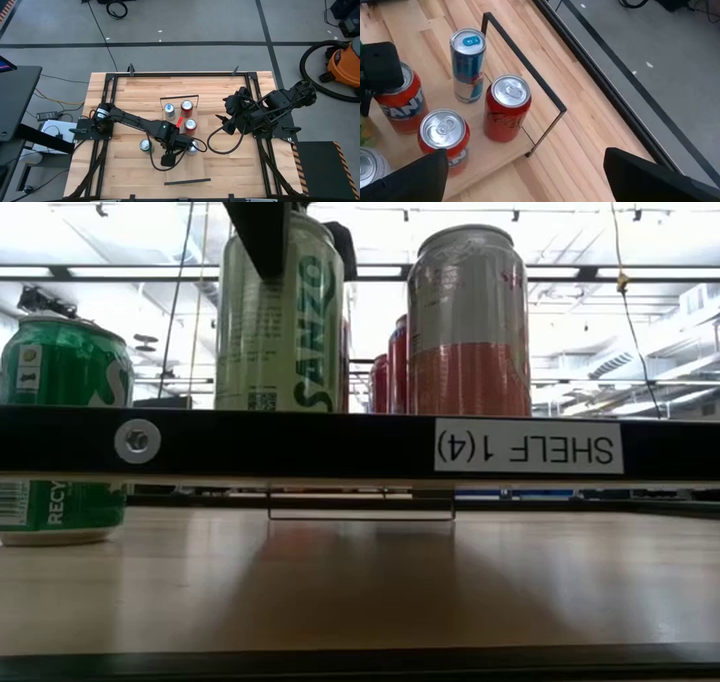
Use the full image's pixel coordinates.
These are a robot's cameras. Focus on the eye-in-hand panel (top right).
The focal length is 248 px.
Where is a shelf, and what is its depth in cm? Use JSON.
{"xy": [493, 147], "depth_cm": 42.9}
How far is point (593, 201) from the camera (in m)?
0.457
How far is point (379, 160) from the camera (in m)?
0.282
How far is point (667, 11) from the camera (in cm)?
223.3
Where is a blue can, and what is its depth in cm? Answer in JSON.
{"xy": [467, 63], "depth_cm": 36.6}
